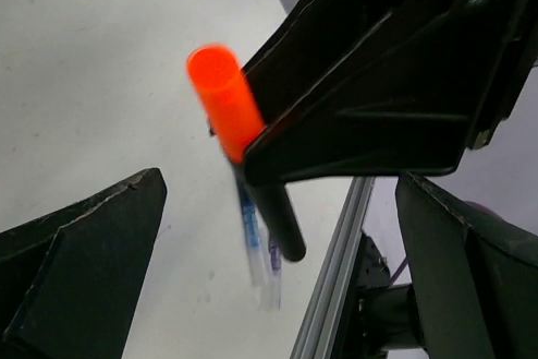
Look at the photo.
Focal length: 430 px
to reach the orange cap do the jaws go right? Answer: No
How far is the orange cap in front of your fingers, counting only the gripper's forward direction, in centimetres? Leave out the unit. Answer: 0.9
